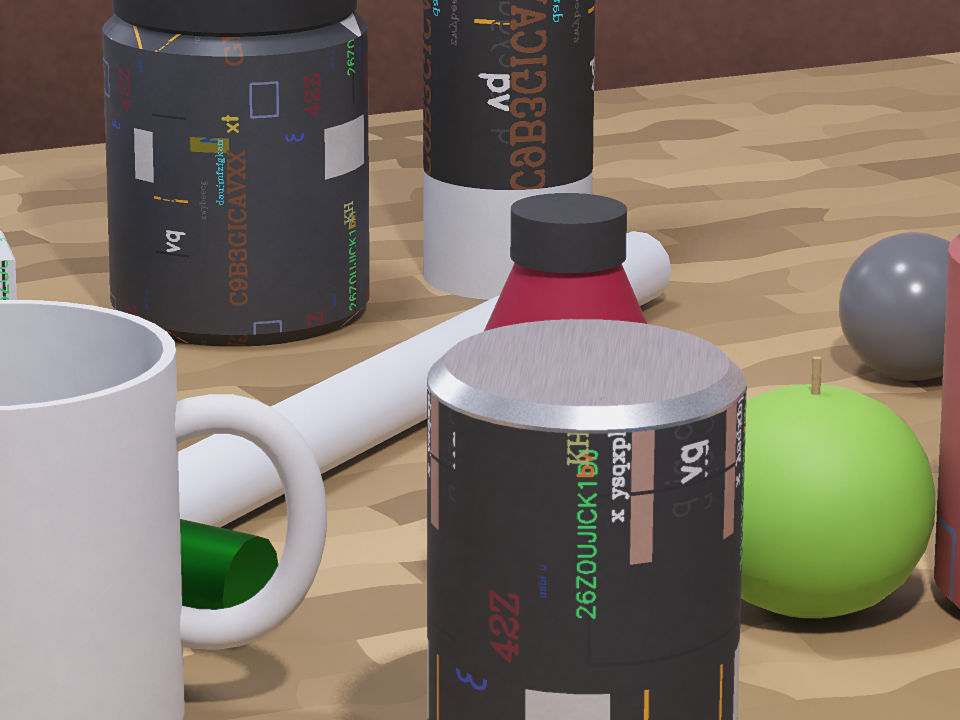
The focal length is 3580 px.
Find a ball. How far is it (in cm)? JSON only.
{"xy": [898, 306], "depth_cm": 114.2}
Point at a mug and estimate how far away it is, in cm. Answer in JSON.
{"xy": [118, 516], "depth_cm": 85.9}
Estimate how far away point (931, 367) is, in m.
1.15
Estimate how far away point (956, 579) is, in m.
0.96
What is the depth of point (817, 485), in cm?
93.9
